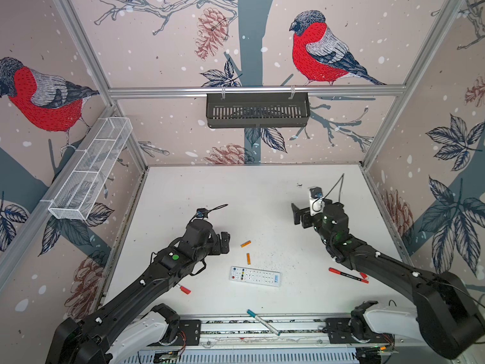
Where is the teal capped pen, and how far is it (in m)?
(248, 311), 0.787 m
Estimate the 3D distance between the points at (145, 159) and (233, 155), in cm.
48.0
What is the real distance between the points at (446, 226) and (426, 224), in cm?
9.0
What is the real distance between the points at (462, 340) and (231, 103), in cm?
94.3
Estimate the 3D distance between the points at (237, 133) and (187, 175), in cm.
34.3
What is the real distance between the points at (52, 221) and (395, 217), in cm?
130.0
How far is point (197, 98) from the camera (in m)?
1.03
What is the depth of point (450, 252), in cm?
75.3
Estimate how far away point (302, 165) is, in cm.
126.8
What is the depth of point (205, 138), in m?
1.18
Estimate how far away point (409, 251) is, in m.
0.96
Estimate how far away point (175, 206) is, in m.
1.09
